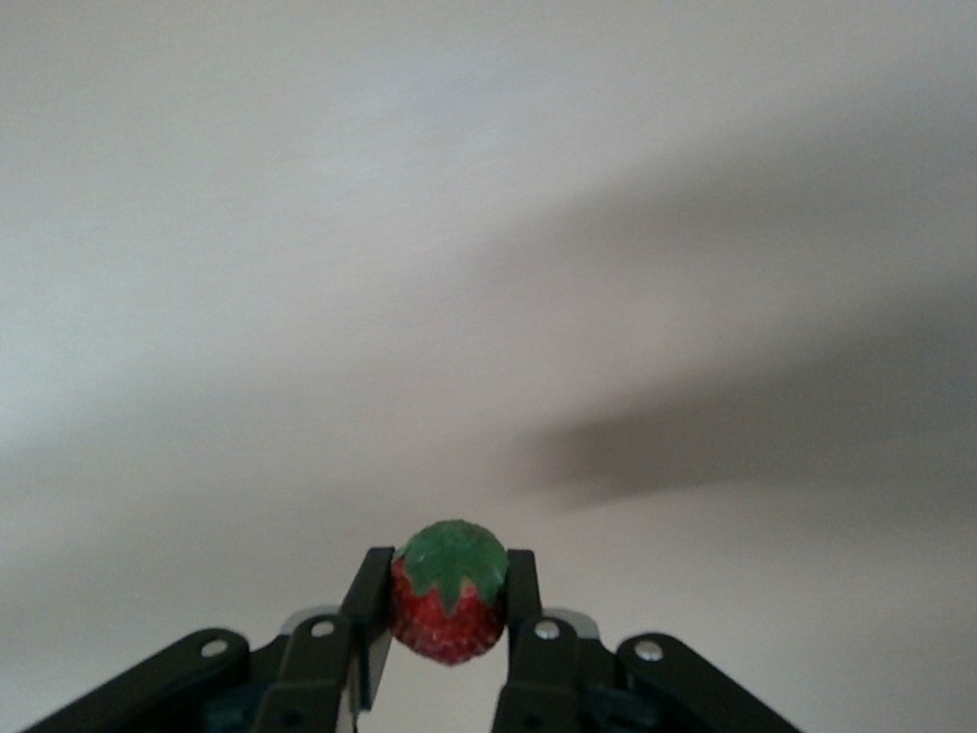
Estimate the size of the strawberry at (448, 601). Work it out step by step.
Actual size ≈ 3.0 cm
Edge pixels: (448, 521), (448, 665)
Size in pixels = 665 - 521 = 144 px
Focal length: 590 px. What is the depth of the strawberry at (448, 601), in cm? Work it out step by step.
Distance = focal length × actual size / size in pixels = 590 × 3.0 / 144 = 12.3 cm
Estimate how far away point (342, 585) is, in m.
0.281
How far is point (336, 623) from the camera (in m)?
0.119
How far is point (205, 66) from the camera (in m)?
0.214
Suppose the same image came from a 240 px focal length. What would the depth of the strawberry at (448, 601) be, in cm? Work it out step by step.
Distance = focal length × actual size / size in pixels = 240 × 3.0 / 144 = 5.0 cm
